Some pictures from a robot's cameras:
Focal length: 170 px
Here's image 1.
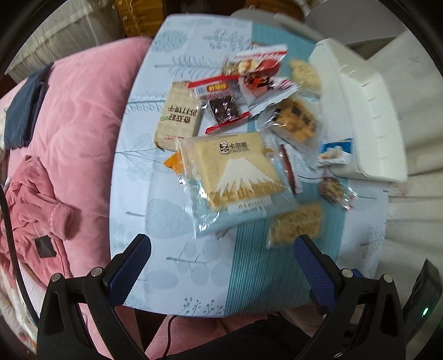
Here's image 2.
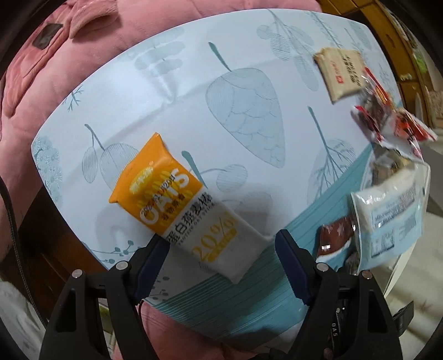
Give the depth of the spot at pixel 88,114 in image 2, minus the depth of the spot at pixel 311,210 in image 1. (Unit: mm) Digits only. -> -153
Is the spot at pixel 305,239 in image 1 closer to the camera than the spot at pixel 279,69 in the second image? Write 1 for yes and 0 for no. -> 1
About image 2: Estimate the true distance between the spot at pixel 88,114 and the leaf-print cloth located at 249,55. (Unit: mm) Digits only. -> 140
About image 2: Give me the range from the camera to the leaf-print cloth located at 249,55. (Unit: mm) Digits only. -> 114
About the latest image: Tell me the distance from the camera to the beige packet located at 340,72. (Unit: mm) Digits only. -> 124
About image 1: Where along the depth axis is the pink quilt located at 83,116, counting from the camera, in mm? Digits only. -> 343
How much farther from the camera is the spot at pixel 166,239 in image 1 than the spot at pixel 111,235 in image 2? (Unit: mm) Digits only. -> 125
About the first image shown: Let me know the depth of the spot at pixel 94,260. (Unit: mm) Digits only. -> 332
